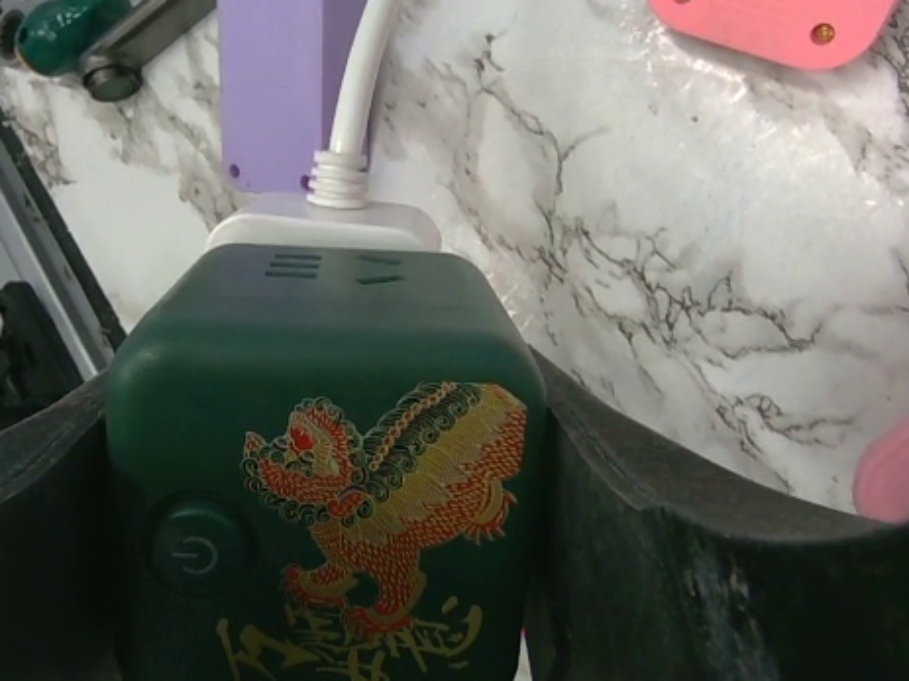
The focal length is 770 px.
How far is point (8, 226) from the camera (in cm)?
43.8
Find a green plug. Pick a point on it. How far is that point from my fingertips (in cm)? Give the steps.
Where the fingertips would meet: pixel (336, 361), depth ≈ 14.9 cm
Green plug: pixel (326, 413), depth ≈ 9.3 cm
Ahead = object depth − fingertip depth = 9.3 − 14.9 = -5.6 cm
Right of the fingertips ≈ 0.1 cm
Down from the fingertips ≈ -0.1 cm
Distance = √(ahead² + right² + down²) = √((-5.6)² + 0.1² + (-0.1)²) = 5.6 cm
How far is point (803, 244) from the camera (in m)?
0.23
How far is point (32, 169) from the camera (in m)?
0.43
